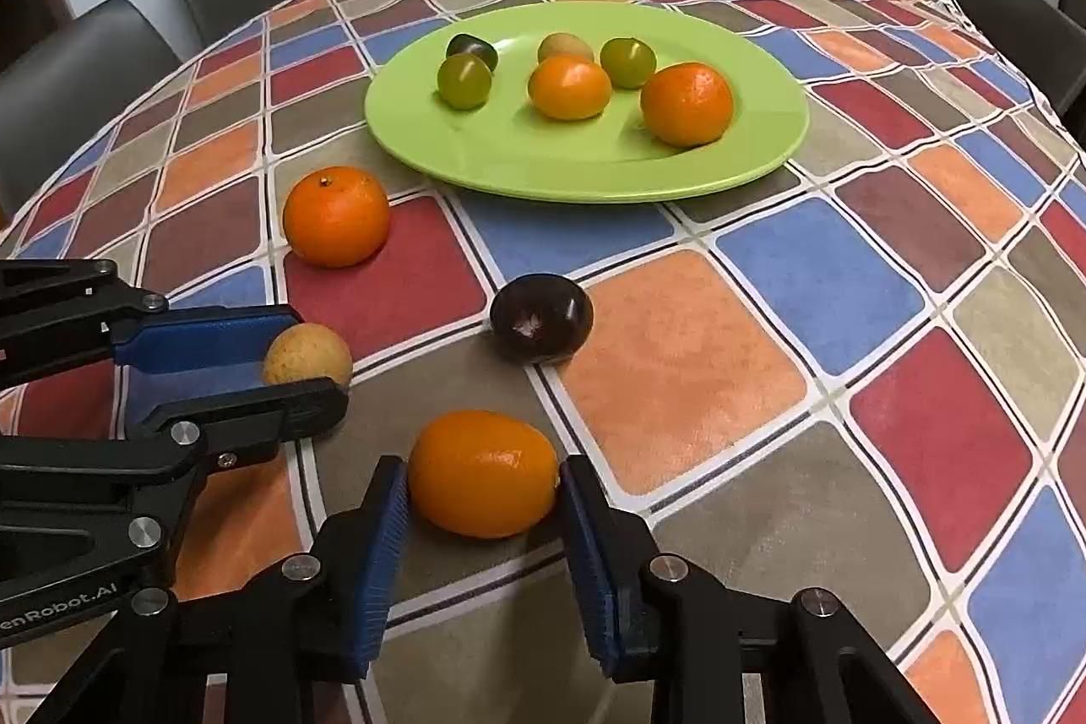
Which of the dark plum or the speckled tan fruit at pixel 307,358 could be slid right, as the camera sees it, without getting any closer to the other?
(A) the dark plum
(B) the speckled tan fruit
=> A
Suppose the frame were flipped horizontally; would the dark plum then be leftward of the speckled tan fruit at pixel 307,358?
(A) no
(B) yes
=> B
